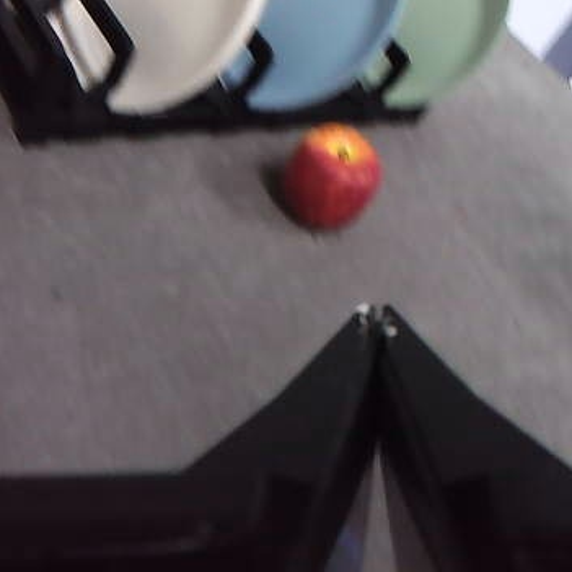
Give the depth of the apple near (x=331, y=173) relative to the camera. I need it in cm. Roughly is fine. Estimated at 51 centimetres.
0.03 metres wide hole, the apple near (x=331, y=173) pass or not No.
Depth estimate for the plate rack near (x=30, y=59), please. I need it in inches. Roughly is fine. About 19 inches.
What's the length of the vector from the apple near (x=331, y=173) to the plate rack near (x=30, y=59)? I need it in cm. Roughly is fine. It's about 21 centimetres.
